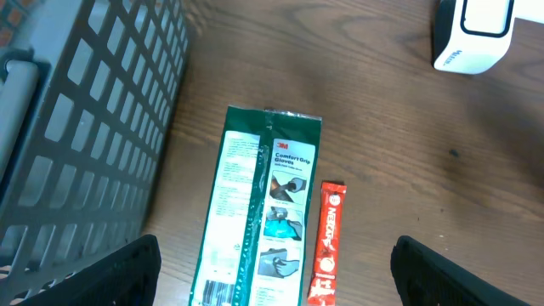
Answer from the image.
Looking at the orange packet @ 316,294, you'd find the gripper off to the left in this shot.
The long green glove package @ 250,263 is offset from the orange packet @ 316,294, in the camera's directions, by 3.3 in to the left, 1.5 in up and 0.0 in back.
